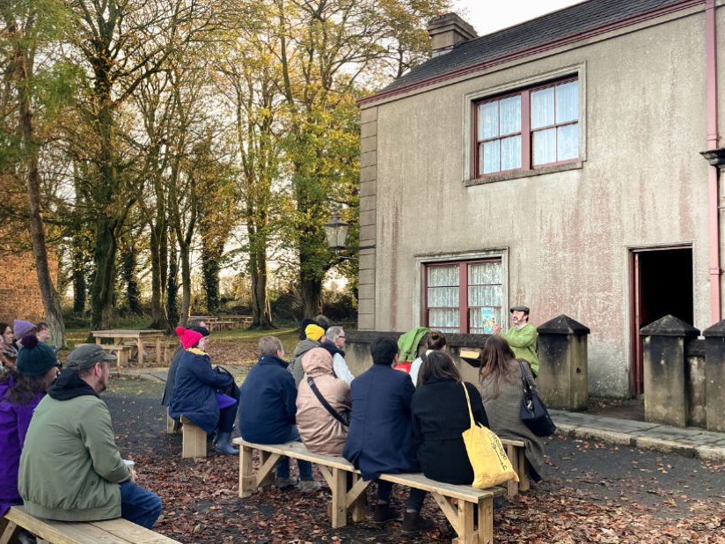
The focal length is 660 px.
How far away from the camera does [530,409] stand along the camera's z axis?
6285 mm

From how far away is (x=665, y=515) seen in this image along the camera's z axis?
5.62 meters

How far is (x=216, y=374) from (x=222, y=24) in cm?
1755

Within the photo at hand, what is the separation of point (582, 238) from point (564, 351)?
260cm

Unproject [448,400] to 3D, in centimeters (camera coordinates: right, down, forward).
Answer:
(62, 93, 482)

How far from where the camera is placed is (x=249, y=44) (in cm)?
2667

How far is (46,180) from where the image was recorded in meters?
20.8

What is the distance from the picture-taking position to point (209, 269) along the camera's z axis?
114 feet

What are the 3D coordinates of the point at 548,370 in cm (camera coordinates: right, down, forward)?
(291, 154, 1047)

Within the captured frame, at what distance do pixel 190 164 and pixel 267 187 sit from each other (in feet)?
10.3

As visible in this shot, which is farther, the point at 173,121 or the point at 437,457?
the point at 173,121

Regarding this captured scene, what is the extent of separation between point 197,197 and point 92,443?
24.1 m

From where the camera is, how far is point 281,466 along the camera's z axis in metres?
6.50

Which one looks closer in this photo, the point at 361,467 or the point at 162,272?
the point at 361,467

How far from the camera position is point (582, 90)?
12.1 metres

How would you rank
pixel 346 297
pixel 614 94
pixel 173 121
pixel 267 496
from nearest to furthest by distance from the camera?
pixel 267 496 < pixel 614 94 < pixel 173 121 < pixel 346 297

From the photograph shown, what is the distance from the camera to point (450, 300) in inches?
543

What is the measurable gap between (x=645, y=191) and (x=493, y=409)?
6.61 m

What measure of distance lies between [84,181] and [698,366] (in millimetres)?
17833

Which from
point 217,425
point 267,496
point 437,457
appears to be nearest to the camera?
point 437,457

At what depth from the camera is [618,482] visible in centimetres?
668

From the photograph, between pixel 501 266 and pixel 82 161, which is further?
pixel 82 161

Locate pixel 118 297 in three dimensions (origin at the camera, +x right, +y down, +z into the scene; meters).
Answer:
(-13.80, 1.47, 36.87)
